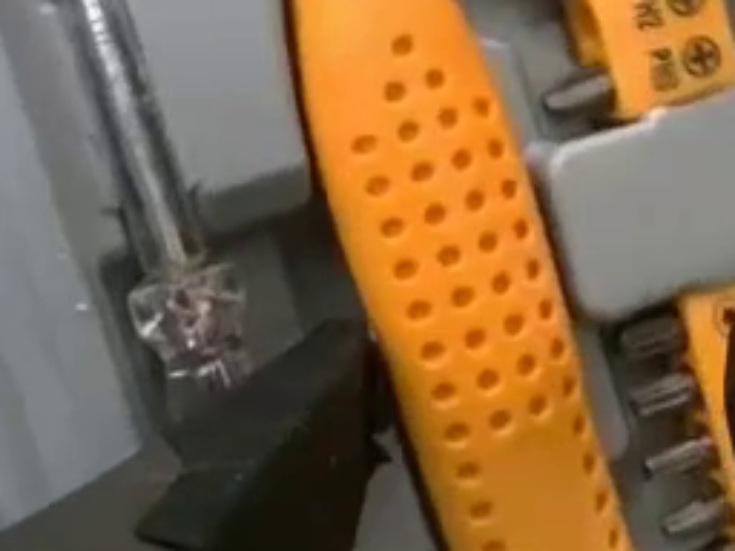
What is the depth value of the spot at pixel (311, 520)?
Approximately 0.085 metres.
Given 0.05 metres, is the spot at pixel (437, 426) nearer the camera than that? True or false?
false
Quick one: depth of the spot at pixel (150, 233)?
Maybe 0.102 metres.
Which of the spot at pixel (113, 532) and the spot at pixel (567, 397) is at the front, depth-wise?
The spot at pixel (113, 532), by the look of it.
